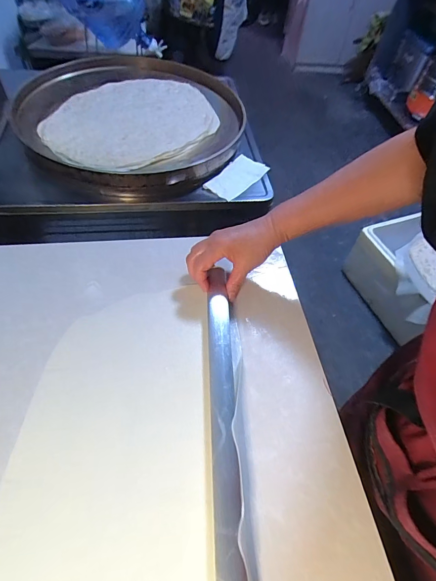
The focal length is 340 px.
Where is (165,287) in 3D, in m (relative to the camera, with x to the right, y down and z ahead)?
(-0.081, -0.005, 0.531)

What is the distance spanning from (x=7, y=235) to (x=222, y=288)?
57.4 cm

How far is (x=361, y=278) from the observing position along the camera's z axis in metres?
1.692

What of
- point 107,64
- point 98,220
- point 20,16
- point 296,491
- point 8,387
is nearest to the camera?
point 296,491

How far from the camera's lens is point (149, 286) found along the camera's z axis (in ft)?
1.742

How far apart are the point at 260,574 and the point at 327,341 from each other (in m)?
1.359

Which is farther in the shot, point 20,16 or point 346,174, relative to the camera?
point 20,16

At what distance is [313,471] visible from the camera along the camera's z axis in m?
0.387

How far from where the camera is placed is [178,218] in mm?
832

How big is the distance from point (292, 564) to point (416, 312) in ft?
4.178

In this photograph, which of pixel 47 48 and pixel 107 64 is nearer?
pixel 107 64

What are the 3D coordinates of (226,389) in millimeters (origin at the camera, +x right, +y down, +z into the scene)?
(10, 118, 409)

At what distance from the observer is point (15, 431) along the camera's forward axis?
383 millimetres

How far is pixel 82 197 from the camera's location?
0.811 m

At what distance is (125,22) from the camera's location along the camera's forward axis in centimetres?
141.6

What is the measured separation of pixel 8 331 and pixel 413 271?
4.866 ft

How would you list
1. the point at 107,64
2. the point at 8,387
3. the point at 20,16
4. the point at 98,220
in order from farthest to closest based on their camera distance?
the point at 20,16
the point at 107,64
the point at 98,220
the point at 8,387

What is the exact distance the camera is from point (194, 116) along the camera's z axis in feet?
3.207

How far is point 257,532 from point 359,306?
150.6cm

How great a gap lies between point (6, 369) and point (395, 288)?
1.499m

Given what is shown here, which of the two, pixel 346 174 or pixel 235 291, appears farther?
pixel 235 291

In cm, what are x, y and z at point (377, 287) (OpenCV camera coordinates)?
(75.2, -1.5, 160.5)

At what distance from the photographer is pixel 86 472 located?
0.372m
